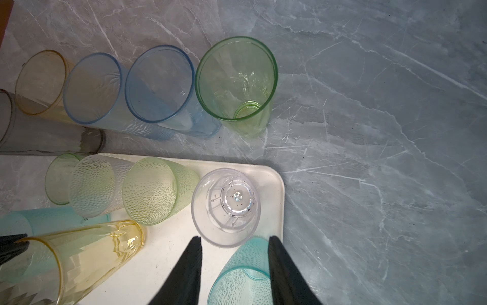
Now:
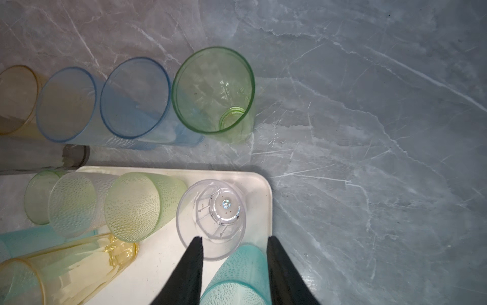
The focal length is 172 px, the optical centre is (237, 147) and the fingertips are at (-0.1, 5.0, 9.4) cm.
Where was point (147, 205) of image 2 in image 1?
[160, 192]
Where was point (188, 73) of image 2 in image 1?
[211, 62]
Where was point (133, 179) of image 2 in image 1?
[149, 165]
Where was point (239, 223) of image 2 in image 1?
[250, 215]
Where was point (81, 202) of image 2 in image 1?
[98, 186]
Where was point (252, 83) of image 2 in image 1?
[275, 74]
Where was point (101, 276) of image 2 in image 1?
[112, 260]
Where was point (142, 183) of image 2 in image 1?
[157, 170]
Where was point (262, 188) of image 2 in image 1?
[274, 183]
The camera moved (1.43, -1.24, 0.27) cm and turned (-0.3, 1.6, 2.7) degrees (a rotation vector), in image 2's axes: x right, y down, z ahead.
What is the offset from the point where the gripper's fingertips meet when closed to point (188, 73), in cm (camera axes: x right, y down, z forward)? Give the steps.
Match in image 1: (211, 62)
Lens distortion: small, but non-square pixels can throw off triangulation
Estimated depth ≈ 17.9 cm
Right of the camera ≈ -5.2 cm
Down from the camera ≈ -7.2 cm
Offset = (right, down, depth) - fingertips = (-5.2, -7.2, 17.9) - (-0.1, 5.0, 9.4) = (-5.1, -12.2, 8.5) cm
If I closed now, would that point be between the fingertips? no
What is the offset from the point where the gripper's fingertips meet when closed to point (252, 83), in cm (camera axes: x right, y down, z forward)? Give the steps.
Match in image 1: (275, 74)
Lens distortion: small
With the camera's turn undone = (275, 74) rotated by (0.3, -1.6, -2.7) degrees = (267, 72)
Shift in x = 267 - 252 = 15 px
Pixels from centre = 267 - 237 = 30 px
Depth = (focal length · move right - pixels from centre · move ahead) / shift = (172 · 1.43 - 30 · 0.27) / 15 = (245.96 - 8.1) / 15 = 237.86 / 15 = 15.9 cm
Right of the camera ≈ 1.4 cm
Down from the camera ≈ -5.5 cm
Offset = (right, down, depth) - fingertips = (1.4, -5.5, 15.9) - (-0.1, 5.0, 9.4) = (1.5, -10.5, 6.5) cm
If I closed now, would that point be between the fingertips? no
